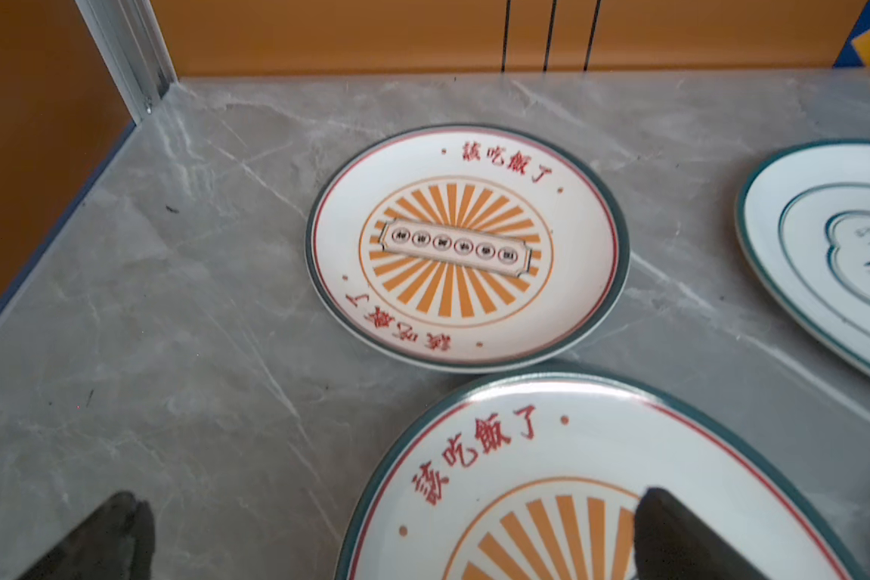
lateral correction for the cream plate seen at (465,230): right
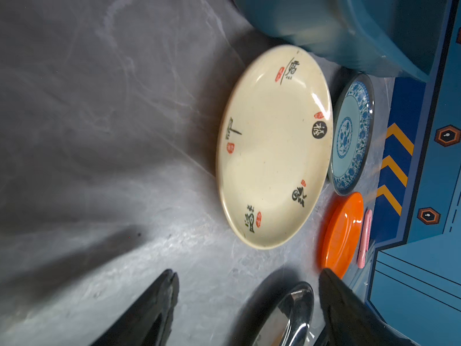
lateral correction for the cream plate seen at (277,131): right
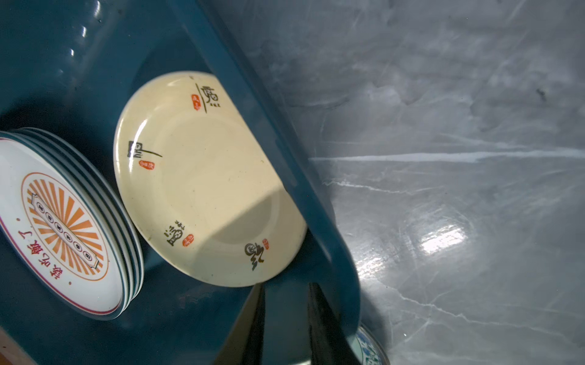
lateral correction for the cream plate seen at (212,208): left
